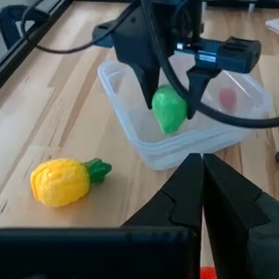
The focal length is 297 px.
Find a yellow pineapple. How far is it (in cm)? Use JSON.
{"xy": [64, 181], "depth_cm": 29.0}
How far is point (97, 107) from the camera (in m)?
0.422
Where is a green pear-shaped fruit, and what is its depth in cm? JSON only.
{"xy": [169, 109], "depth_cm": 31.9}
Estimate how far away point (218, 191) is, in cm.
7.8
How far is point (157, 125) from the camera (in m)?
0.397
